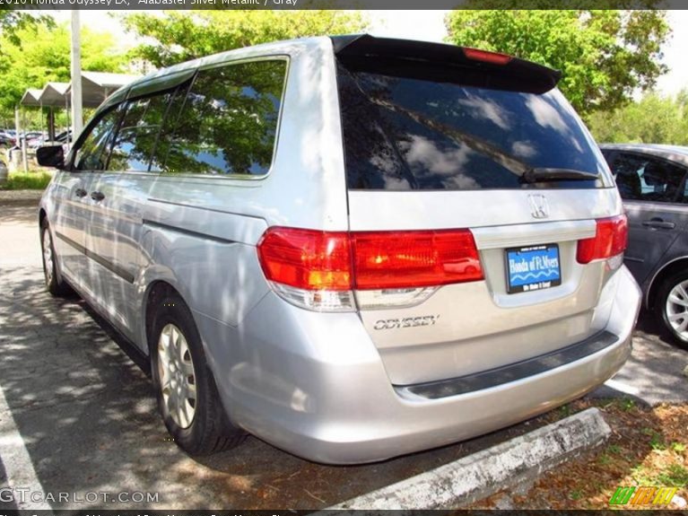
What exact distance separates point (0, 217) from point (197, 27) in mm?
12733

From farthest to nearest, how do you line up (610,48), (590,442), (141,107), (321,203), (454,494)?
(610,48)
(141,107)
(590,442)
(454,494)
(321,203)

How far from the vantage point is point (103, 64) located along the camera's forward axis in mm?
26903

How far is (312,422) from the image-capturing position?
206cm

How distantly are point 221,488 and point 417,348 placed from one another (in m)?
1.25

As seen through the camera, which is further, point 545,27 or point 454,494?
point 545,27

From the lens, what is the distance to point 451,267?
2.12m

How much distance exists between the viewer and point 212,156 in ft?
8.94

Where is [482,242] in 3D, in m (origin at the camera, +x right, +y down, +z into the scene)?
(0.51, -0.06, 2.19)

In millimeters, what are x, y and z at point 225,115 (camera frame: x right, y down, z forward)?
(-556, -669, 2759)

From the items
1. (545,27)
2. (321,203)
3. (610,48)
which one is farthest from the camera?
(610,48)

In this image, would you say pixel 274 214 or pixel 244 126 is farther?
pixel 244 126

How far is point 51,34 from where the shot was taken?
27.7 metres

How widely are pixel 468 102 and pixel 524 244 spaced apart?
66cm

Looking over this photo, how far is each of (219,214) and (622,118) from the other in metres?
68.1

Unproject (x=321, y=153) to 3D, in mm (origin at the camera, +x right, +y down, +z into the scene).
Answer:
(-80, -374, 2095)

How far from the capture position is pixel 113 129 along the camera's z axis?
13.3ft

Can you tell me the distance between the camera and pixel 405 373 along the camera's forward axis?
211cm

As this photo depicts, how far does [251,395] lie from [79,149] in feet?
11.3

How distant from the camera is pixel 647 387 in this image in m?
4.04

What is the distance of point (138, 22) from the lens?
20.9 m

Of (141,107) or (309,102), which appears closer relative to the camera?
(309,102)

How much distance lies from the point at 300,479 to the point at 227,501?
372 mm
